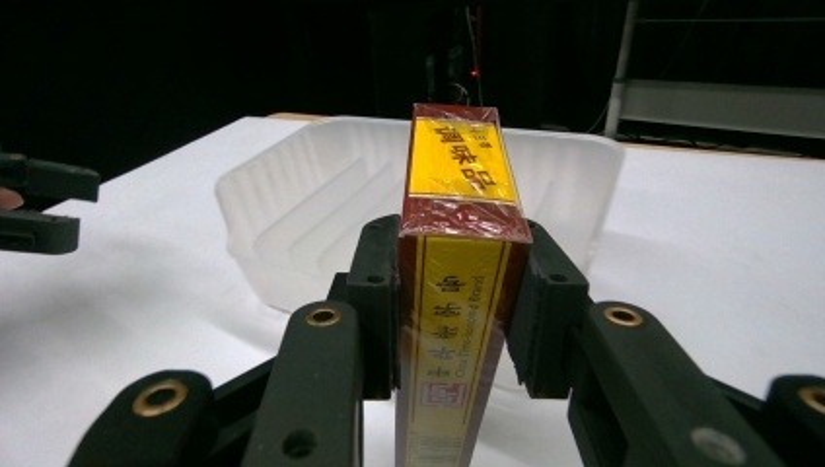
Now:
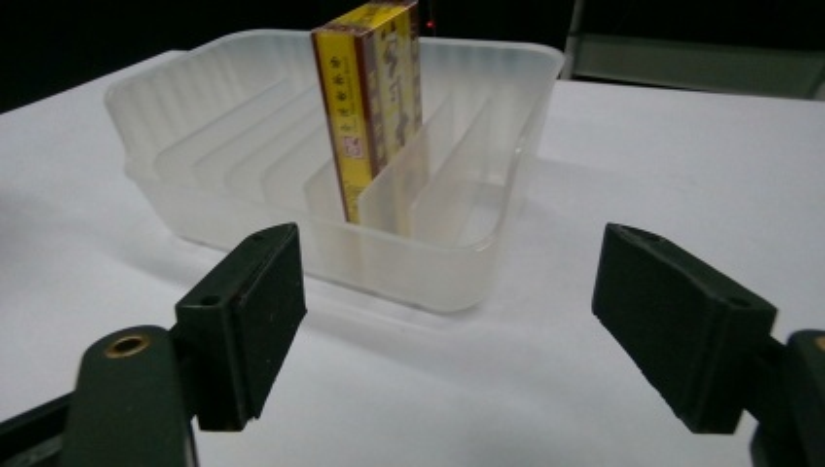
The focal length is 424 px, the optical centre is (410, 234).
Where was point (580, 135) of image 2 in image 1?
[638, 205]
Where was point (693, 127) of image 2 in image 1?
[756, 197]
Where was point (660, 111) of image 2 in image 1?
[719, 179]
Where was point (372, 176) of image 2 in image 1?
hidden
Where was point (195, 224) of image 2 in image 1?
[284, 297]
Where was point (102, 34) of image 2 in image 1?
[183, 97]
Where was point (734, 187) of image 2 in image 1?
[805, 264]
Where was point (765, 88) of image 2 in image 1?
out of view
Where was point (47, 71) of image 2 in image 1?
[137, 132]
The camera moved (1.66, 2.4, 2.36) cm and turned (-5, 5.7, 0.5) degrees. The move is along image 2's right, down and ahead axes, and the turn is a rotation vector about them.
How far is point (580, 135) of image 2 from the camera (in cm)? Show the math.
Match in image 1: (638, 205)
Lens distortion: small
Corrected for the turn = (638, 205) rotated by (5, -5.7, -0.5) degrees = (588, 168)
Shift in y = 168 - 135 = 33 px
Pixels from centre = 168 - 234 = -66 px
Depth = (focal length * move down - pixels from centre * move ahead) / shift = (424 * 2.4 - (-66) * 2.36) / 33 = (1017.6 - (-155.76)) / 33 = 1173.36 / 33 = 35.6 cm
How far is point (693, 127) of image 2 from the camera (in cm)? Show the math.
Match in image 1: (756, 197)
Lens distortion: small
Corrected for the turn = (756, 197) rotated by (5, -5.7, -0.5) degrees = (694, 161)
Shift in y = 161 - 127 = 34 px
Pixels from centre = 161 - 234 = -73 px
Depth = (focal length * move down - pixels from centre * move ahead) / shift = (424 * 2.4 - (-73) * 2.36) / 34 = (1017.6 - (-172.28)) / 34 = 1189.88 / 34 = 35.0 cm
